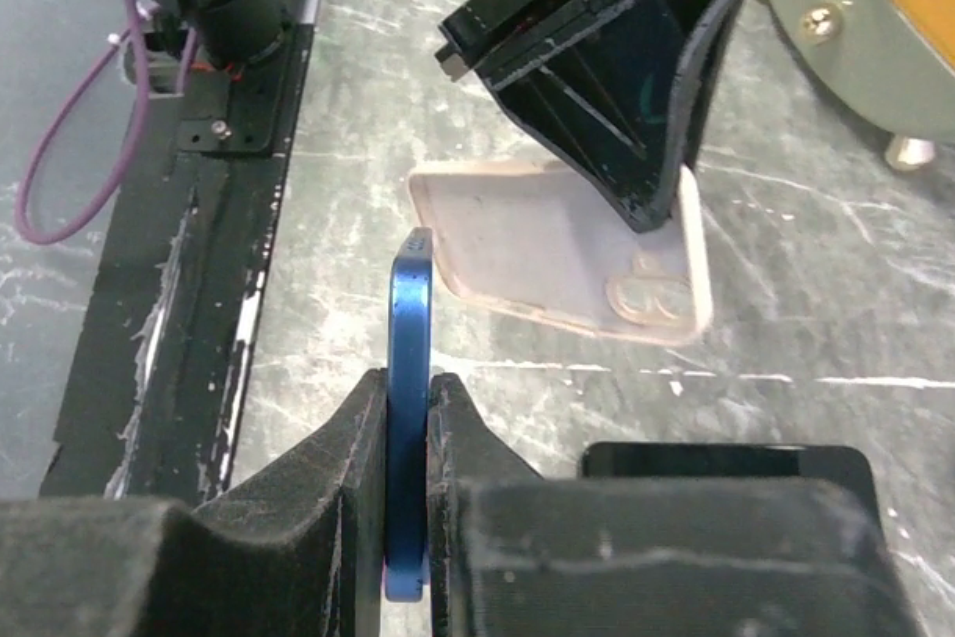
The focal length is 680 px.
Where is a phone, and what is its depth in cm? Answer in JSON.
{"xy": [836, 464], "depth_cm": 35.1}
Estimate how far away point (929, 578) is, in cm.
33.4
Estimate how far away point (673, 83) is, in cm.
19.2
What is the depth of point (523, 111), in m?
0.220
